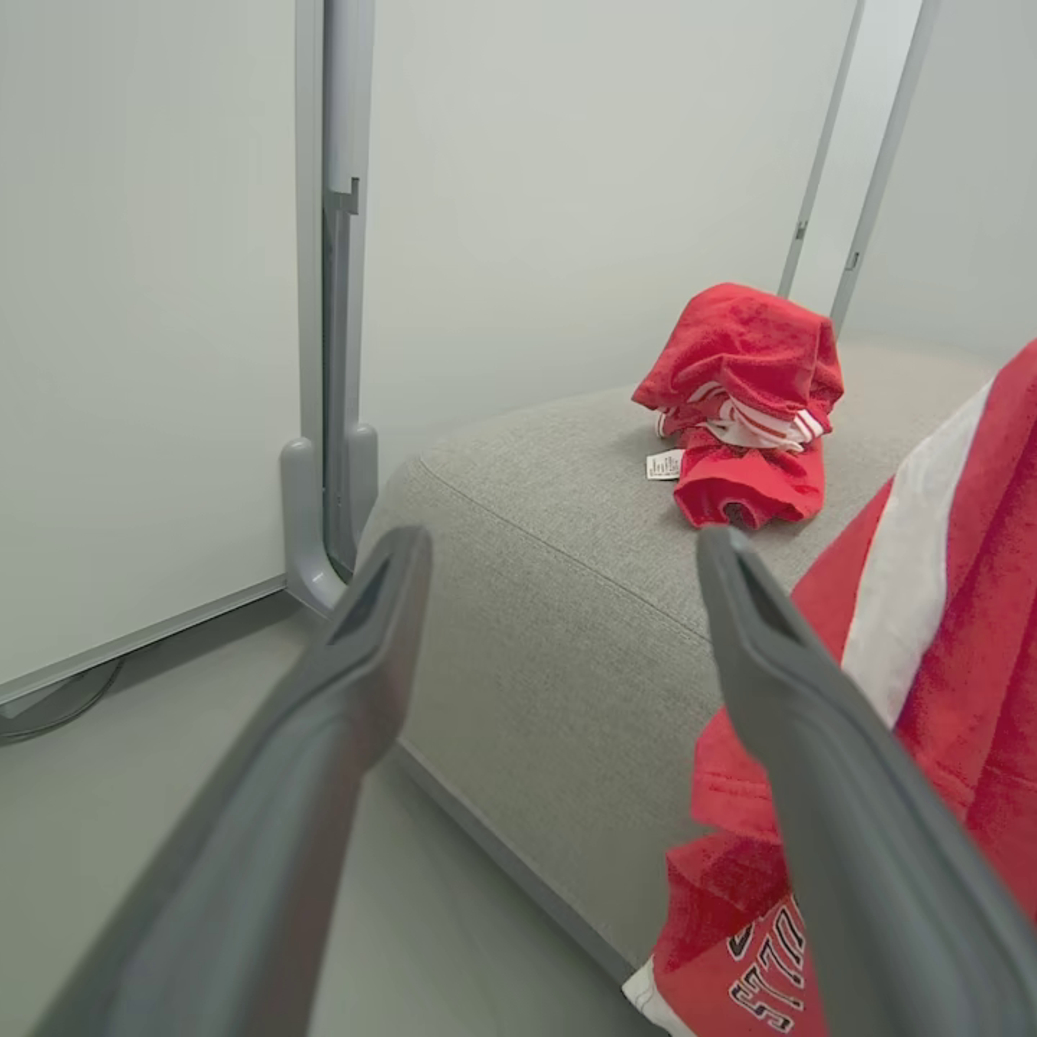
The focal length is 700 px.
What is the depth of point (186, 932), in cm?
5.2
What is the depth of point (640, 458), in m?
0.51
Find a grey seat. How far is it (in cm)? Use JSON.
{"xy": [565, 689], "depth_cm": 41.0}
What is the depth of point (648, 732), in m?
0.38
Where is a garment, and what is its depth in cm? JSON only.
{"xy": [738, 391], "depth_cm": 44.9}
